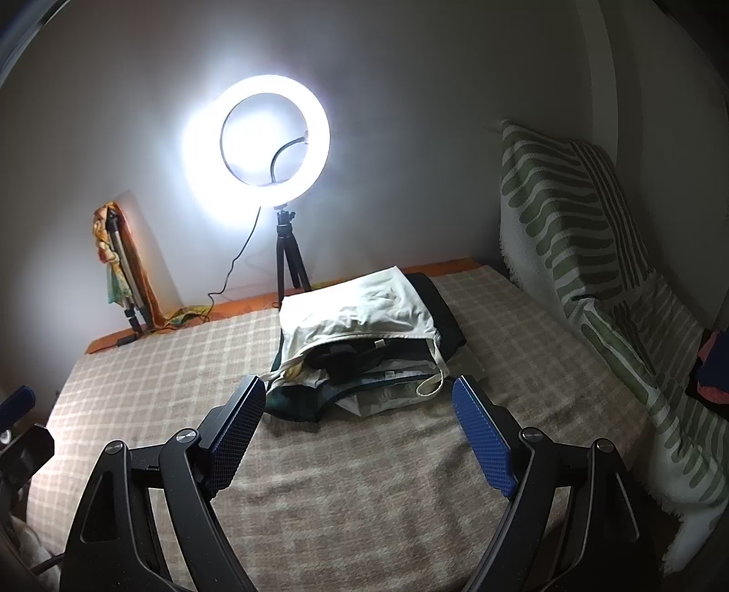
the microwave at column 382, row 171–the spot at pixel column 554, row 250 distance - Microwave not found.
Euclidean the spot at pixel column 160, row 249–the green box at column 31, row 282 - Not in the image.
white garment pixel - column 360, row 305
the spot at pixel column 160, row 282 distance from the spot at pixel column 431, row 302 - 0.596 m.
